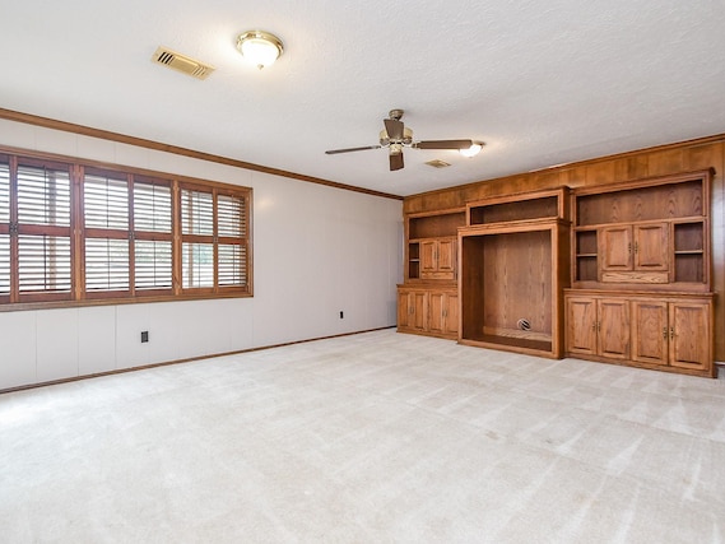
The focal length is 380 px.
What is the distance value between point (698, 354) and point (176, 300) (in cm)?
607

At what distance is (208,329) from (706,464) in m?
4.94

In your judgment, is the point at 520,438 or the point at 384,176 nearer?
the point at 520,438

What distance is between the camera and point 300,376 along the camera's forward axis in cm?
414

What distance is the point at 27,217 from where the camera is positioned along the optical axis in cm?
375

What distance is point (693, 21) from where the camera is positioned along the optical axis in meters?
2.38

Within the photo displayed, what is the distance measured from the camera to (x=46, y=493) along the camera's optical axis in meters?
1.96

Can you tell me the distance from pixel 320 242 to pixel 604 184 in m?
4.20

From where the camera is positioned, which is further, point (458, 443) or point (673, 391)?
point (673, 391)

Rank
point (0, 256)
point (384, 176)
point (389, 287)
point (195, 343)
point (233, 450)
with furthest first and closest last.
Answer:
point (389, 287) → point (384, 176) → point (195, 343) → point (0, 256) → point (233, 450)

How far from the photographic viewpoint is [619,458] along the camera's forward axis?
2.37 meters

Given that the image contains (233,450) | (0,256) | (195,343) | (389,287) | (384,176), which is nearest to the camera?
(233,450)

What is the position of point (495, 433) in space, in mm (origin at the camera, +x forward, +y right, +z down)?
(2706, 940, 1152)

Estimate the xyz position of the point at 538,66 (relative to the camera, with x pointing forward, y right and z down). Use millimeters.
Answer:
(2896, 1333, -1557)

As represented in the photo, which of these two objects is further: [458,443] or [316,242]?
[316,242]

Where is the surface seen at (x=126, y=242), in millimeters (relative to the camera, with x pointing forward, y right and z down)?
(4381, -2770, -343)

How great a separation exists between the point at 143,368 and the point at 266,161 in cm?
312

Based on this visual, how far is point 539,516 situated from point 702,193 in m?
4.57

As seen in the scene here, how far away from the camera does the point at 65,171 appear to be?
398cm

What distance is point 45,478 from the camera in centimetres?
210

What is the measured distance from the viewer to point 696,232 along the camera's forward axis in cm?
466

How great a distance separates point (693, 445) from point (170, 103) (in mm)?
4906

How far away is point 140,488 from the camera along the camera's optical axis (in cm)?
200
